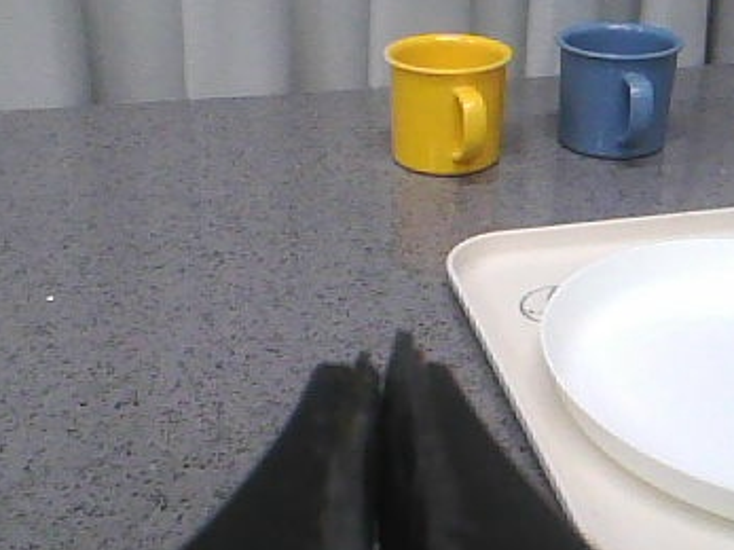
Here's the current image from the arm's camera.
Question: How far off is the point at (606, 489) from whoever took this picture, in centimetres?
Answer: About 36.9 cm.

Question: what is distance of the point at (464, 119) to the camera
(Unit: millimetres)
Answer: 595 mm from the camera.

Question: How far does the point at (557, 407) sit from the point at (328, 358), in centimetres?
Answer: Roughly 10.0 cm in a straight line.

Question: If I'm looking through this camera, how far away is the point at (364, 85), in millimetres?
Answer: It's 795 mm away.

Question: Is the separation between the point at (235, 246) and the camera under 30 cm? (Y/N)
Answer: N

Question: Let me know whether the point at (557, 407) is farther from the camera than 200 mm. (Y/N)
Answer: Y

